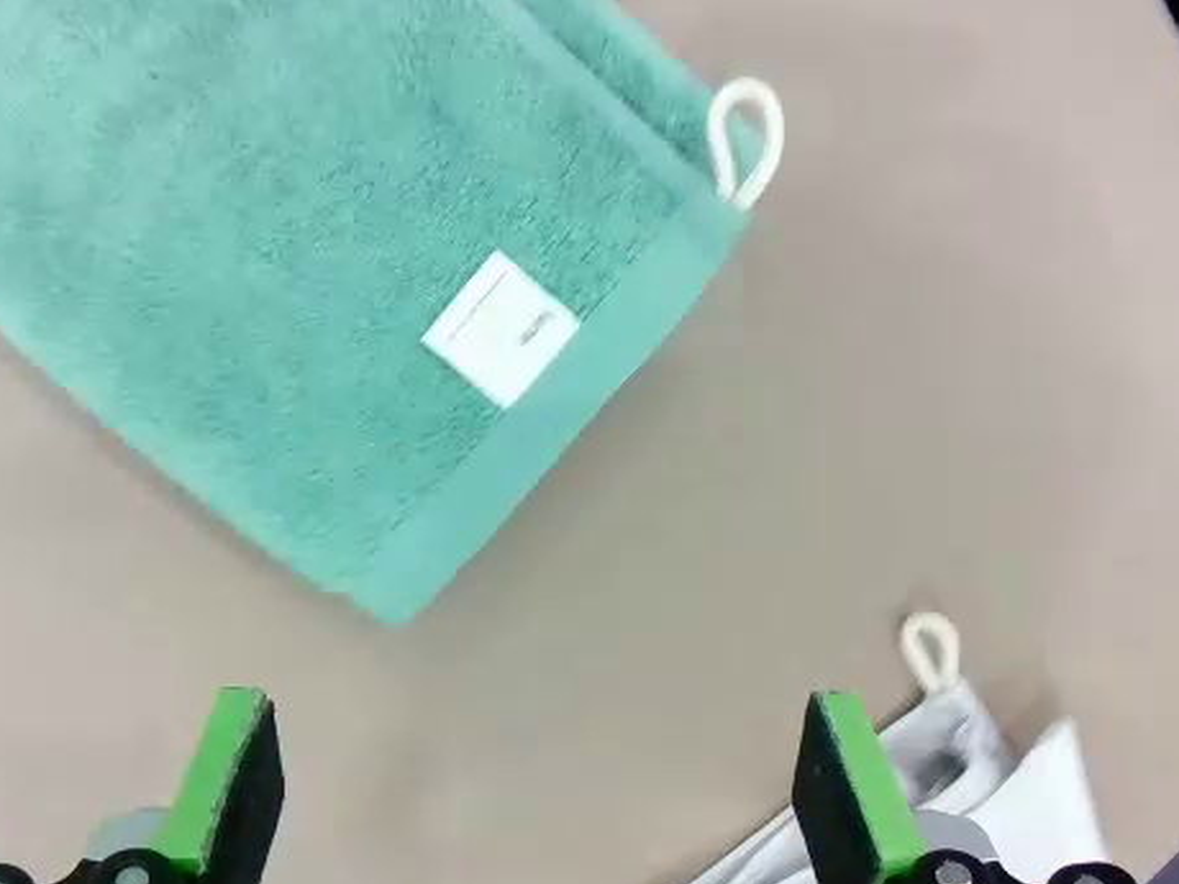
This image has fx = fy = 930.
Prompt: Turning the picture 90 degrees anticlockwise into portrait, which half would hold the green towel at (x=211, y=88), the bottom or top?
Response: Bottom.

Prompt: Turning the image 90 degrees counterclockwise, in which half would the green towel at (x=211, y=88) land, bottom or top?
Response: Bottom.

